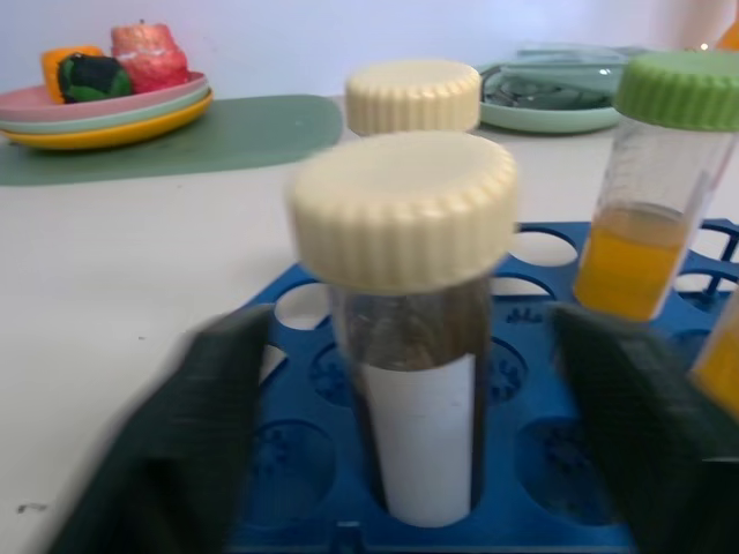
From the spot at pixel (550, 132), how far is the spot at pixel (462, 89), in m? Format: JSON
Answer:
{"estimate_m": 0.315}
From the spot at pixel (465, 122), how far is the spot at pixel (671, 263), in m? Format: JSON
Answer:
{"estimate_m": 0.075}
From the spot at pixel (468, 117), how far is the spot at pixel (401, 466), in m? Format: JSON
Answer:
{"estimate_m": 0.089}
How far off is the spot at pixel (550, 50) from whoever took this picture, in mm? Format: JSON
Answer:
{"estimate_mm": 507}
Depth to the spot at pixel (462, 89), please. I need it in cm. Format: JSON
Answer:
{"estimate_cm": 11.8}
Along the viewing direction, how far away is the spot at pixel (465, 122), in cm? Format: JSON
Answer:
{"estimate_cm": 12.3}
